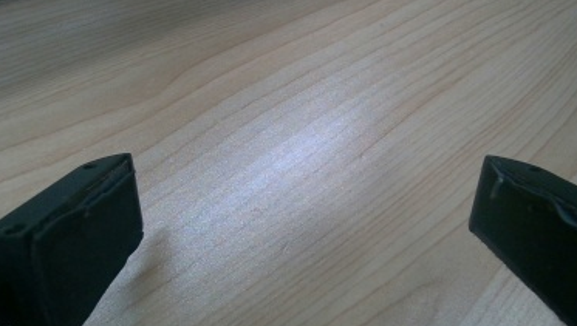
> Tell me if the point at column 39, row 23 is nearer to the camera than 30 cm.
yes
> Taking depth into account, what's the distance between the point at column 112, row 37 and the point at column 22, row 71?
3.7 cm
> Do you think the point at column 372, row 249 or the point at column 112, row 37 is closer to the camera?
the point at column 372, row 249
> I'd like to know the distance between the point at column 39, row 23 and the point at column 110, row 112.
5.8 cm
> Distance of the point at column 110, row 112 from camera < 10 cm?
no
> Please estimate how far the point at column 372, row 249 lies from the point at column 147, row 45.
12.8 cm
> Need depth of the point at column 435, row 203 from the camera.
13.5 cm
